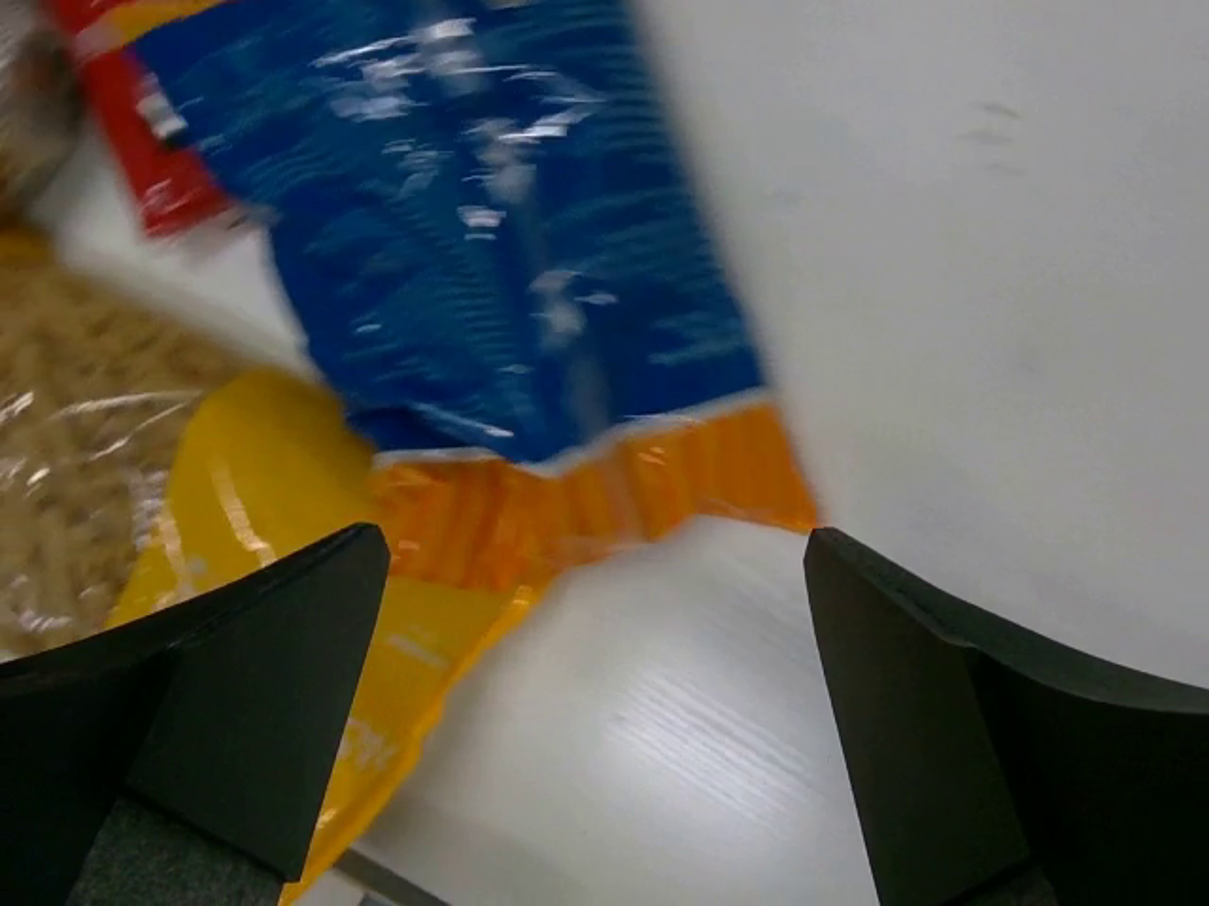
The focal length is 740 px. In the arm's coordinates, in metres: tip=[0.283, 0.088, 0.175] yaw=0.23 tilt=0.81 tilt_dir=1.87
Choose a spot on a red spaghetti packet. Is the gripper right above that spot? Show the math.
Red spaghetti packet: pixel (174, 189)
Where the gripper would land: (629, 483)
Gap right in the picture ≈ -0.182 m
Gap up in the picture ≈ 0.112 m
Picture right, in the arm's axes = (cos(yaw), sin(yaw)) = (cos(0.23), sin(0.23)) = (0.974, 0.228)
Picture up, in the arm's axes = (-sin(yaw), cos(yaw)) = (-0.228, 0.974)
Move = gap right × picture right + gap up × picture up = -0.182 × (0.974, 0.228) + 0.112 × (-0.228, 0.974) = (-0.203, 0.068) m
New position = tip + move = (0.283, 0.088) + (-0.203, 0.068) = (0.080, 0.156) m
Length of the move = √((-0.203)² + 0.068²) = 0.214 m
Lined up (within 0.02 m)? 0.214 ≥ 0.02, so no
